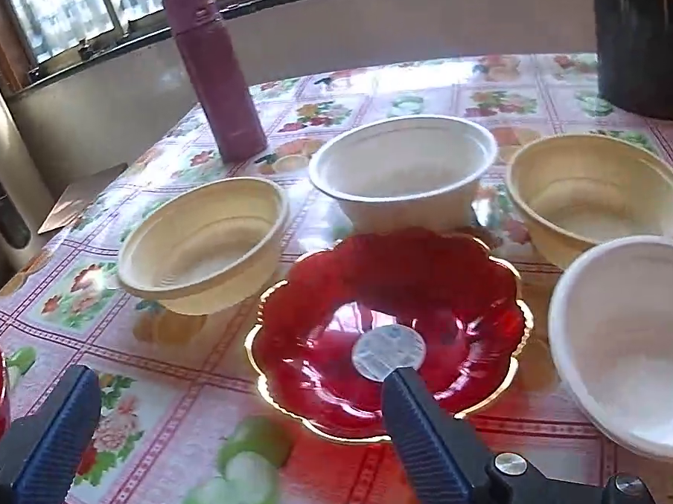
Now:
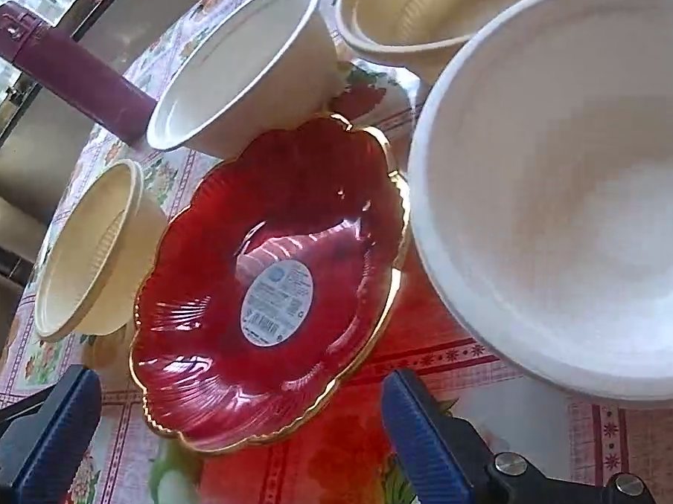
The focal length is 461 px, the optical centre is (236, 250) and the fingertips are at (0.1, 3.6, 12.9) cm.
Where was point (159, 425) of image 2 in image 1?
[281, 408]
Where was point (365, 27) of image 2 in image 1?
[521, 194]
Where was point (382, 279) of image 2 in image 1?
[498, 363]
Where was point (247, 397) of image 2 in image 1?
[353, 411]
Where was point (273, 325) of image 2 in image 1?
[384, 368]
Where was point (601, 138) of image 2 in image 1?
[640, 331]
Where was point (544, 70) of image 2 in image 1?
[629, 281]
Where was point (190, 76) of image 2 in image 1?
[348, 145]
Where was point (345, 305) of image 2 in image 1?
[448, 373]
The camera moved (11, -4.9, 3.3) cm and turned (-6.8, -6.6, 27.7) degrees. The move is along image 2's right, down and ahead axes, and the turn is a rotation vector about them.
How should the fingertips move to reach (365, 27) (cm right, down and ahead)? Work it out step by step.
Match in image 1: (521, 194)
Lens distortion: too large to triangulate
Depth ≈ 20.0 cm
Right of the camera ≈ 6.3 cm
Down from the camera ≈ -10.9 cm
From the fingertips = (right, down, depth) - fingertips = (6.3, -10.9, 20.0) - (0.1, 3.6, 12.9) = (6.2, -14.5, 7.1) cm
Would closing now pinch that exact spot? no
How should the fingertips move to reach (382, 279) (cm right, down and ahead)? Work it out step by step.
Match in image 1: (498, 363)
Lens distortion: too large to triangulate
Depth ≈ 15.1 cm
Right of the camera = (x - centre x) * depth / focal length = (382 - 236) * 15.1 / 461 = 4.8 cm
Down from the camera = (y - centre y) * depth / focal length = (279 - 250) * 15.1 / 461 = 0.9 cm
From the fingertips = (right, down, depth) - fingertips = (4.8, 0.9, 15.1) - (0.1, 3.6, 12.9) = (4.7, -2.7, 2.2) cm
Would closing now pinch that exact spot? no
